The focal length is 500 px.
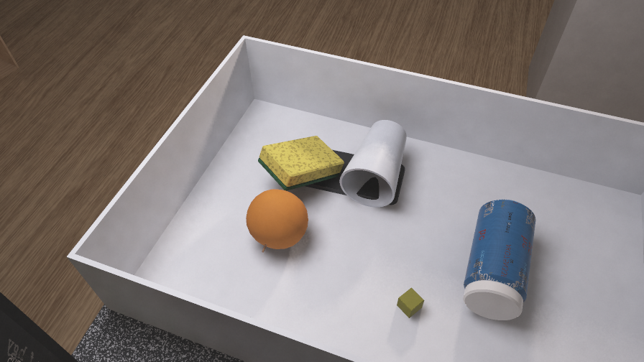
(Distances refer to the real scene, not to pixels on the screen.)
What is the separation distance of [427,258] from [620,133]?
0.950ft

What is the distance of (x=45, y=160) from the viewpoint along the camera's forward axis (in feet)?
5.763

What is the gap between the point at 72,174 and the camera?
5.627 feet

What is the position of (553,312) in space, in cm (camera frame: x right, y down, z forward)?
(26.9, 15.3, 57.6)

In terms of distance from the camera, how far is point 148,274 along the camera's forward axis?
61.4 centimetres

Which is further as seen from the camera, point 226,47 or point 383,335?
point 226,47

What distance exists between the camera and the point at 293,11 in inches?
92.19

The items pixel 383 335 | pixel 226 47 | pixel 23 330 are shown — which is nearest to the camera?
pixel 23 330

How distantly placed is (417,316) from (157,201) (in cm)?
34.6

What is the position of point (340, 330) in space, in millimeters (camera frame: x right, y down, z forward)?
(21, 170, 566)

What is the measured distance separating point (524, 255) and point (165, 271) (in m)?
0.427

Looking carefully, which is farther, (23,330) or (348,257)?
(348,257)

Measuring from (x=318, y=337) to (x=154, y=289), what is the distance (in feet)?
0.631

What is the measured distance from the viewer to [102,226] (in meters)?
0.528

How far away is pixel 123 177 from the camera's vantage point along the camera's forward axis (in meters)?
1.702

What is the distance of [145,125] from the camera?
6.116ft

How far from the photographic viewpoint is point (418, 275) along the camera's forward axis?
60.9 centimetres
